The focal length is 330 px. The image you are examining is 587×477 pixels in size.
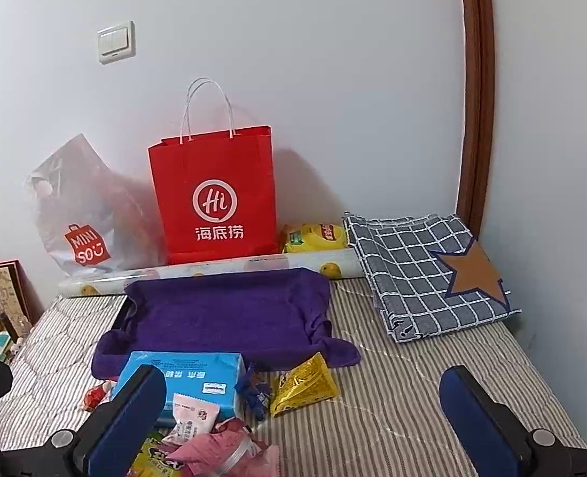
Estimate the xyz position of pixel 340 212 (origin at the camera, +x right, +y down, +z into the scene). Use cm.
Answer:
(10.9, -6.2, 76.2)

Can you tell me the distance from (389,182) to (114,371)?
0.674 metres

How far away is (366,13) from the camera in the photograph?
0.575 meters

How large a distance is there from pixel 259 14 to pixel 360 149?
37.5 centimetres

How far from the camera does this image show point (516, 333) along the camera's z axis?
56.9 centimetres

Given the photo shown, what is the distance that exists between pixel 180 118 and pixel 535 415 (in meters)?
0.825

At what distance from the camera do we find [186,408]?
1.002ft

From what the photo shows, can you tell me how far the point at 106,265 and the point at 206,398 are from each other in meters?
0.419

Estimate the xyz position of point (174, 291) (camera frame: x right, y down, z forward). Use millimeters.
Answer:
(-222, 95, 579)

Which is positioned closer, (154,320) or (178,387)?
(178,387)

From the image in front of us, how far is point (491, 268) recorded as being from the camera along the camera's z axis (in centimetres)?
55.1

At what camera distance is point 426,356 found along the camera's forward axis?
43.1 centimetres

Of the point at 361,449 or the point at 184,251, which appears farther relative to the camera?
the point at 184,251

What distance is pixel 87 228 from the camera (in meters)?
0.553

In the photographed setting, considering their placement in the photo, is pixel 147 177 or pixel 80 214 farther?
pixel 147 177

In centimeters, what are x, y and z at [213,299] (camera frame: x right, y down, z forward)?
(-14.3, 10.7, 56.8)

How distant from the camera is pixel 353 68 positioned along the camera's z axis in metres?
0.629

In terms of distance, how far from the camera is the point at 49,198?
1.611ft

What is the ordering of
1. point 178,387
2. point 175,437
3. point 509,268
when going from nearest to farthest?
point 175,437 < point 178,387 < point 509,268

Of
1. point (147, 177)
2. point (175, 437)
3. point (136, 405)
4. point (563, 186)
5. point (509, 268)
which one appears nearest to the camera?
point (136, 405)

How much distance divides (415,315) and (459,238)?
0.247 meters

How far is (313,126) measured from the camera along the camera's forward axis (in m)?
0.679

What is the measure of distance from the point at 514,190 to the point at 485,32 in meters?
0.373
